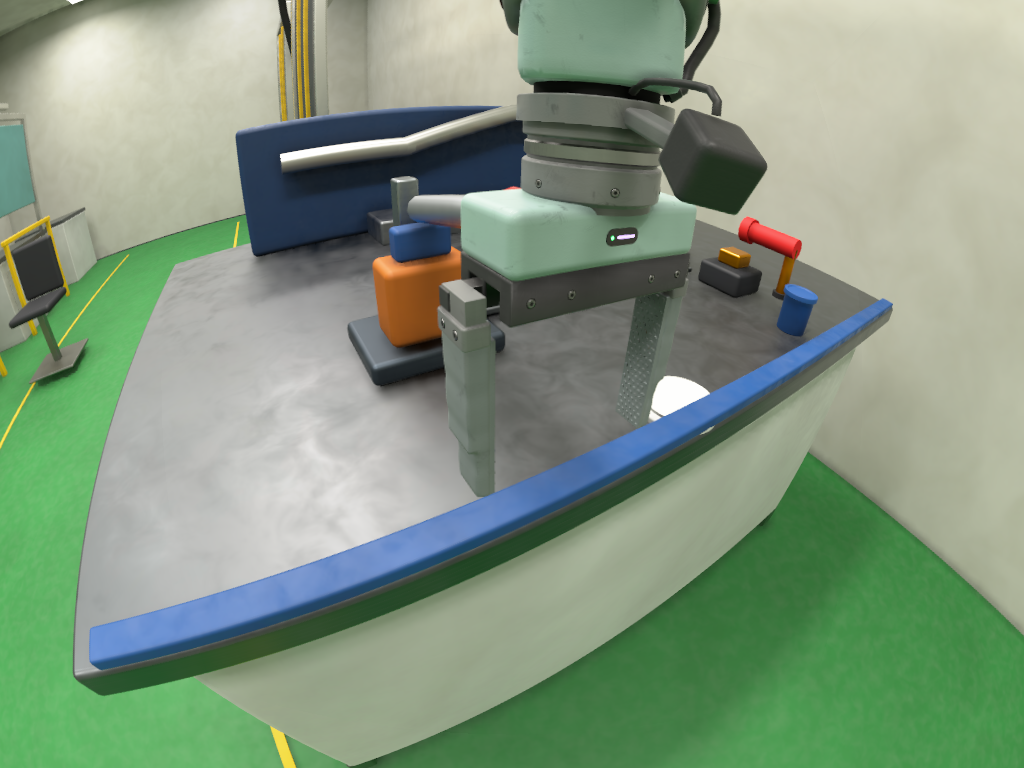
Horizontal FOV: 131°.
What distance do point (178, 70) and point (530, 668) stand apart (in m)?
7.358

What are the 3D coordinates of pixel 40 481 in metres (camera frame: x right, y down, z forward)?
(-2.261, 0.468, 1.237)

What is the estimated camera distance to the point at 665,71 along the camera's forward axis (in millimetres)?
130

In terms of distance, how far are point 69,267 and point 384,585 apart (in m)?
6.503

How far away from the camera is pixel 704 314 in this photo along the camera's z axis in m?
0.711

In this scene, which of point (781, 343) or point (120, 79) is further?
point (120, 79)

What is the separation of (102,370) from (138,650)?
300.1 cm

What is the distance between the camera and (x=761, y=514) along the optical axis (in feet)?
3.912

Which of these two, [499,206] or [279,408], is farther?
[279,408]

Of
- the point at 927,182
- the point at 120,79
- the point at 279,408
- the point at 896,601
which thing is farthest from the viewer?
the point at 120,79

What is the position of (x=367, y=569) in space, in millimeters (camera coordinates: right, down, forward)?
(-105, 134, 293)

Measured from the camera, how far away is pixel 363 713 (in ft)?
1.721

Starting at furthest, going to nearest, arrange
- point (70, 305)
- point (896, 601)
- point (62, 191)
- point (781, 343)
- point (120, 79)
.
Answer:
point (62, 191)
point (120, 79)
point (70, 305)
point (896, 601)
point (781, 343)

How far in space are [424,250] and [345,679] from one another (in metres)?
0.533

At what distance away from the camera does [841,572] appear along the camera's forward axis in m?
1.139

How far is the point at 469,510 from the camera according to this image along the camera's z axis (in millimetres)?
345

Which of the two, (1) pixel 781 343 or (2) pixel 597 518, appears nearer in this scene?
(2) pixel 597 518

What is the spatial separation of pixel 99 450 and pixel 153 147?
17.914 ft

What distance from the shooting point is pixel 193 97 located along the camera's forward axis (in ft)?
13.638

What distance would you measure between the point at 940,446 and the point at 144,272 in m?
6.248

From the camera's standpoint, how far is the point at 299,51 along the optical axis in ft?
5.962

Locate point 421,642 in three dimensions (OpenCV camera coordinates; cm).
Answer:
(-11.1, 31.7, 47.8)

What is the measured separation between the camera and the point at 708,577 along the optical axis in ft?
3.901
